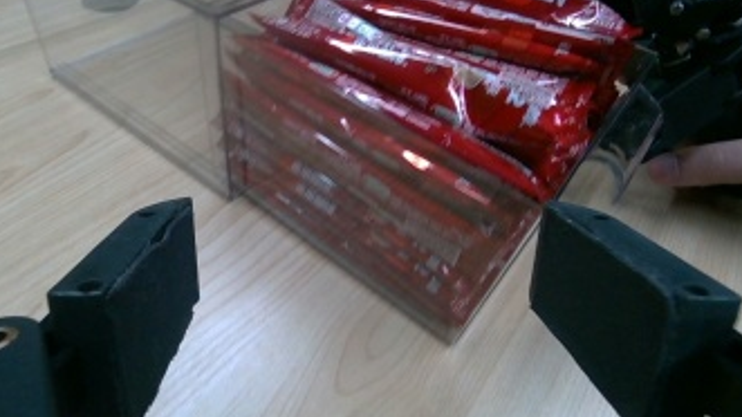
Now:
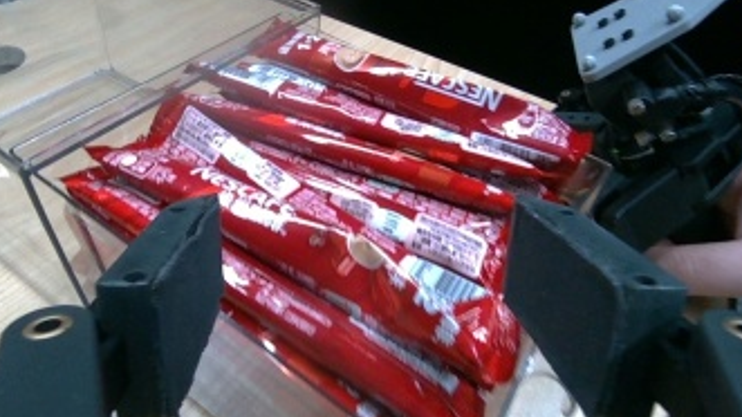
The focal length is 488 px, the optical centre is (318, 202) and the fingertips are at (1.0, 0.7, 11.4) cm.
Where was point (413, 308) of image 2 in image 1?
[504, 107]
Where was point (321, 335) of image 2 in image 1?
[433, 131]
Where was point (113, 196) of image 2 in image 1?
[271, 44]
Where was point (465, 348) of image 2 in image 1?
[544, 126]
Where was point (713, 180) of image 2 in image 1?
out of view
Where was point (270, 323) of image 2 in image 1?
[393, 126]
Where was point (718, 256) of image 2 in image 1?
out of view
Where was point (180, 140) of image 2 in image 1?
[313, 18]
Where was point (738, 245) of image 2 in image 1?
out of view
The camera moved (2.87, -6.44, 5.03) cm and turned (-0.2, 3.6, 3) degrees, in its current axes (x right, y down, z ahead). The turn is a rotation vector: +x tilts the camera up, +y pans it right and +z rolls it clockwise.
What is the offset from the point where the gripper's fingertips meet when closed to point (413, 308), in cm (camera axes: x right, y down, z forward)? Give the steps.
Match in image 1: (504, 107)
Lens distortion: small
Without the rotation = (504, 107) rotated by (0.2, -3.6, -3) degrees = (465, 99)
Parallax in y = 99 - 308 = -209 px
Pixels from centre = 99 - 202 = -103 px
Depth = (focal length × move down - pixels from centre × move ahead) / parallax = (488 × (-6.44) - (-103) × 5.03) / (-209) = (-3142.72 - (-518.09)) / (-209) = -2624.63 / (-209) = 12.6 cm
Right of the camera = (x - centre x) × depth / focal length = (413 - 318) × 12.6 / 488 = 2.5 cm
Down from the camera = (y - centre y) × depth / focal length = (308 - 202) × 12.6 / 488 = 2.7 cm
From the fingertips = (right, down, depth) - fingertips = (2.5, 2.7, 12.6) - (1.0, 0.7, 11.4) = (1.5, 2.0, 1.2) cm
If I closed now, would that point be between the fingertips? no
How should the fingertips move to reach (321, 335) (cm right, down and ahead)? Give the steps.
Match in image 1: (433, 131)
Lens distortion: small
Without the rotation = (433, 131) rotated by (0.2, -3.6, -3) degrees = (397, 125)
Parallax in y = 125 - 335 = -210 px
Pixels from centre = 125 - 202 = -77 px
Depth = (focal length × move down - pixels from centre × move ahead) / parallax = (488 × (-6.44) - (-77) × 5.03) / (-210) = (-3142.72 - (-387.31)) / (-210) = -2755.41 / (-210) = 13.1 cm
Right of the camera = (x - centre x) × depth / focal length = (321 - 318) × 13.1 / 488 = 0.1 cm
Down from the camera = (y - centre y) × depth / focal length = (335 - 202) × 13.1 / 488 = 3.6 cm
From the fingertips = (right, down, depth) - fingertips = (0.1, 3.6, 13.1) - (1.0, 0.7, 11.4) = (-0.9, 2.9, 1.7) cm
If I closed now, would that point be between the fingertips? no
